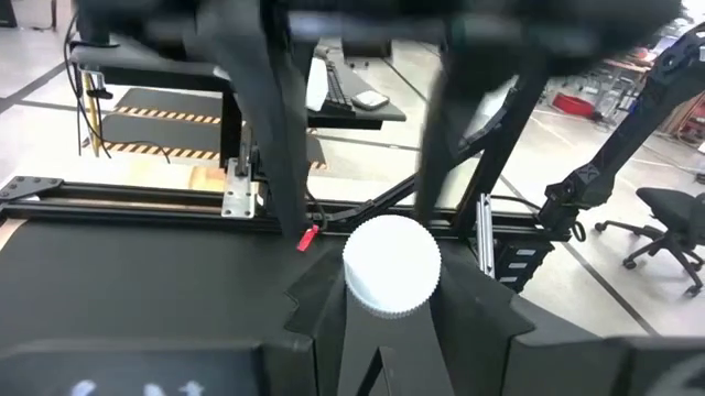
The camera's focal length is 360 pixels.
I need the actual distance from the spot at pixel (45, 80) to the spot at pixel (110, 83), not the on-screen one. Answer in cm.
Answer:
262.3 centimetres
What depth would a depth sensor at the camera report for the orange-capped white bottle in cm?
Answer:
not found
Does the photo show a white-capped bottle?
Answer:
yes
